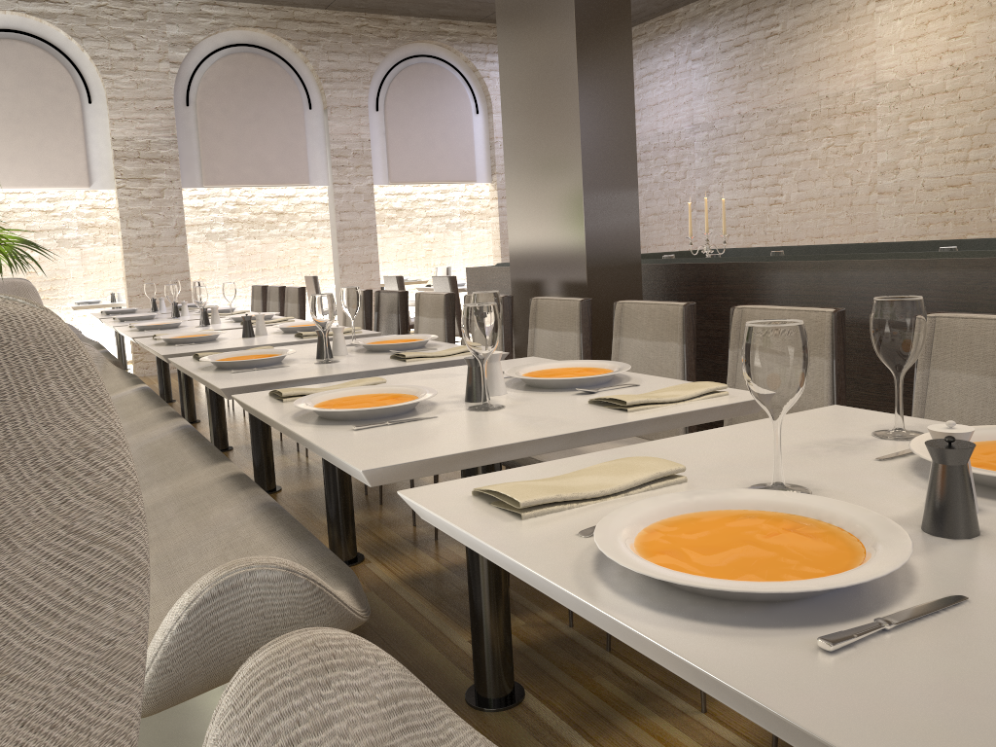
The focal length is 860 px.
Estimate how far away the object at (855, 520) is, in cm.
91.7
